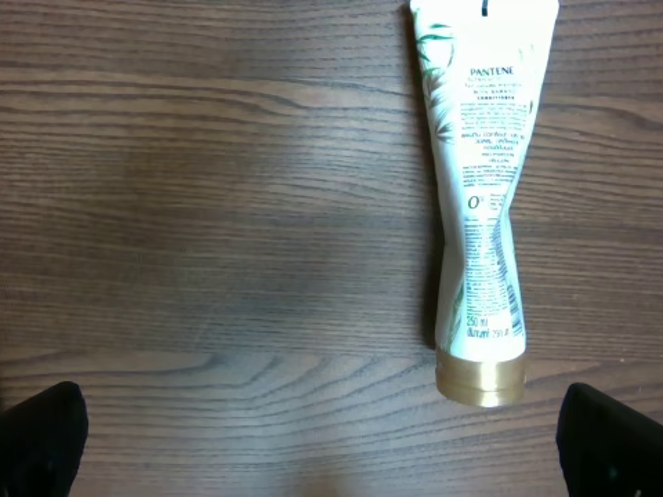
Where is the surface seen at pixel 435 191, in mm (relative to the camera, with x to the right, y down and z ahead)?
(60, -33, 264)

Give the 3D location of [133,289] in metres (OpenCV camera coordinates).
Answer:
(-0.118, 0.024, 0.263)

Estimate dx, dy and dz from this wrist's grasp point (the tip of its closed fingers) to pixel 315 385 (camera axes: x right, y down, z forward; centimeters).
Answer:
(-0.6, 5.4, 19.1)

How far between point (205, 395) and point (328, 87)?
0.201 m

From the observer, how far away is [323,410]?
0.955 ft

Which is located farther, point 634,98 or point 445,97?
point 634,98

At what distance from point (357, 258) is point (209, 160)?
10.2 cm

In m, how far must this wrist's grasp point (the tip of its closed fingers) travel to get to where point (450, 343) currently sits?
0.166

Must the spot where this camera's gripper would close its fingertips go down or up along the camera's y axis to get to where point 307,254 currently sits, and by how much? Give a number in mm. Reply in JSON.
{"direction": "up", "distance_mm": 30}

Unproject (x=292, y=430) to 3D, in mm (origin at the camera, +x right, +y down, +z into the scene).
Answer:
(-26, 119, 293)

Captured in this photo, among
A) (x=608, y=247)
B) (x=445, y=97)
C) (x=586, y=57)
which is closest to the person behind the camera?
(x=445, y=97)

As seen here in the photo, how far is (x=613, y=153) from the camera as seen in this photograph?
10.46 inches

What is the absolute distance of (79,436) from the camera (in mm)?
92

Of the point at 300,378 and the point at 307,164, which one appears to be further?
the point at 300,378

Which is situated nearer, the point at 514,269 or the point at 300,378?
the point at 514,269

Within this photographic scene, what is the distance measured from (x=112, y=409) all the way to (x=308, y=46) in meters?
0.250

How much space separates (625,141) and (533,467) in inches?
8.73

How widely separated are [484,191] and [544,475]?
0.717 feet

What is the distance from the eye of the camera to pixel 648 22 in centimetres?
25.0

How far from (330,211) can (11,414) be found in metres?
0.201

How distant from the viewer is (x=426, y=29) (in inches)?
9.02

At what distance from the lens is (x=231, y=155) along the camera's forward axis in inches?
9.81

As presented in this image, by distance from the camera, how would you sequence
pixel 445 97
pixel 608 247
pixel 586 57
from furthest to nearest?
pixel 608 247, pixel 586 57, pixel 445 97

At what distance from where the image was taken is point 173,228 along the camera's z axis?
25.6cm

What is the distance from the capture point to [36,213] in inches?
9.77

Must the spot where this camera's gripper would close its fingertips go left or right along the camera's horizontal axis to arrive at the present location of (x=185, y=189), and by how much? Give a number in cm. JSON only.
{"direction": "left", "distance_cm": 7.8}

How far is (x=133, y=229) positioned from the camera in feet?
0.836
